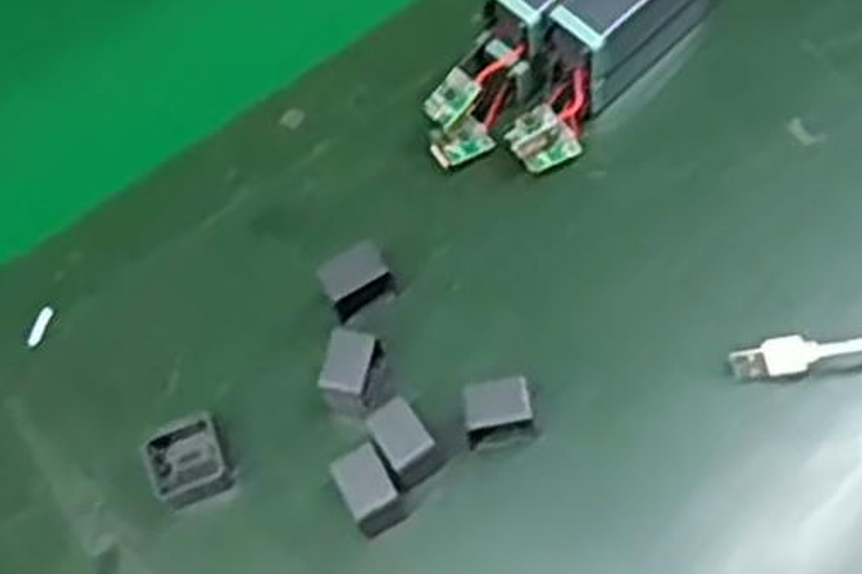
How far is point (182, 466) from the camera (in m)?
0.42
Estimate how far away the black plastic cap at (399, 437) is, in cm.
42.5
